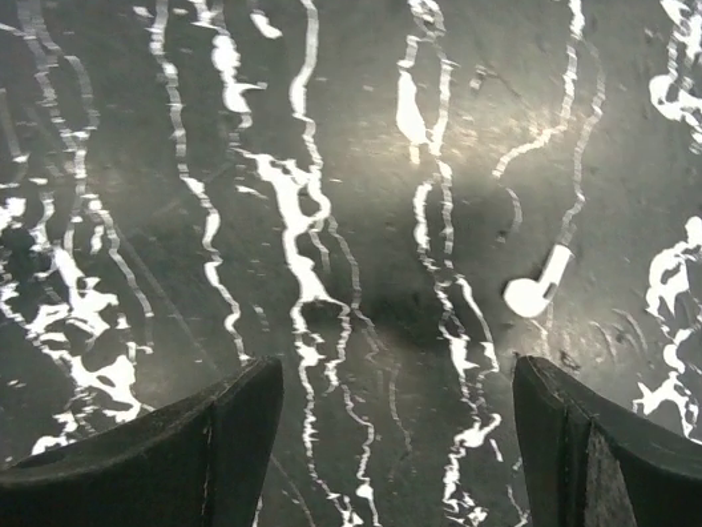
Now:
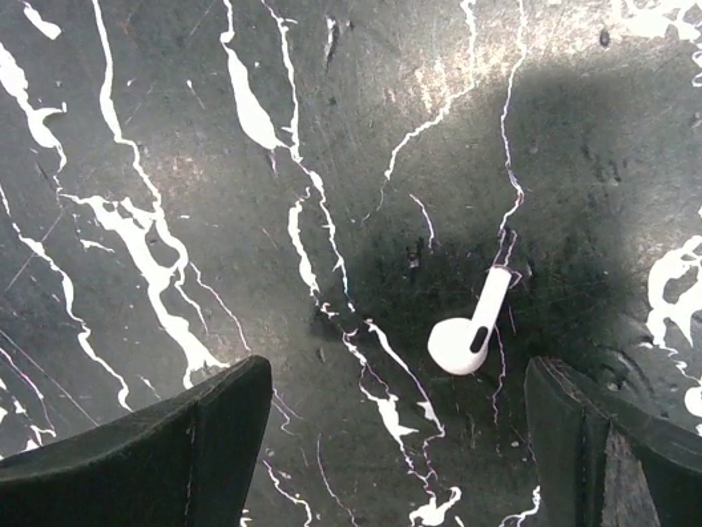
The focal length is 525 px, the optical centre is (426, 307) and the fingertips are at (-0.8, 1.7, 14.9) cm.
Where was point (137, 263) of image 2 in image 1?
[281, 210]
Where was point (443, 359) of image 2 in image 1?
[515, 306]
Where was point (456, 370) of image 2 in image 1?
[527, 313]
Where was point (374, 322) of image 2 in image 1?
[463, 277]
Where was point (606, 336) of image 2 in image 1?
[620, 303]
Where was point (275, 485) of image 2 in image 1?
[348, 408]
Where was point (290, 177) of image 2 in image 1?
[425, 164]
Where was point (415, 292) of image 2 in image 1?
[499, 257]
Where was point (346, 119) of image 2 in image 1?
[476, 132]
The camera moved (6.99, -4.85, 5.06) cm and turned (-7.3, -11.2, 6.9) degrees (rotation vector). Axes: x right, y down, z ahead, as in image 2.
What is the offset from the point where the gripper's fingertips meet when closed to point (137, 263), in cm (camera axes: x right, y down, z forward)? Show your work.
Same point in image 1: (281, 210)
Lens distortion: small
Without the rotation = (281, 210) rotated by (7.3, 11.2, -6.9) degrees = (370, 156)
Disparity in x = 370 − 137 = 233 px
Pixels from centre = 370 − 426 = -56 px
Depth = (focal length × move right − pixels from centre × move ahead) / disparity = (525 × 6.99 − (-56) × 5.06) / 233 = (3669.75 − (-283.36)) / 233 = 3953.11 / 233 = 17.0 cm
Right of the camera = (x − centre x) × depth / focal length = (137 − 426) × 17.0 / 525 = -9.4 cm
Down from the camera = (y − centre y) × depth / focal length = (263 − 307) × 17.0 / 525 = -1.4 cm
From the fingertips = (right, down, depth) − fingertips = (-9.4, -1.4, 17.0) − (-0.8, 1.7, 14.9) = (-8.6, -3.1, 2.1) cm
If I closed now, would that point be between the fingertips? no
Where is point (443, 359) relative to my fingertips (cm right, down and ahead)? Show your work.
Same point in image 1: (515, 306)
Lens distortion: small
Without the rotation = (515, 306) rotated by (7.3, 11.2, -6.9) degrees = (622, 219)
Disparity in x = 622 − 443 = 179 px
Pixels from centre = 622 − 426 = 196 px
Depth = (focal length × move right − pixels from centre × move ahead) / disparity = (525 × 6.99 − 196 × 5.06) / 179 = (3669.75 − 991.76) / 179 = 2677.99 / 179 = 15.0 cm
Right of the camera = (x − centre x) × depth / focal length = (443 − 426) × 15.0 / 525 = 0.5 cm
Down from the camera = (y − centre y) × depth / focal length = (359 − 307) × 15.0 / 525 = 1.5 cm
From the fingertips = (right, down, depth) − fingertips = (0.5, 1.5, 15.0) − (-0.8, 1.7, 14.9) = (1.3, -0.2, 0.1) cm
If I closed now, would that point be between the fingertips? yes
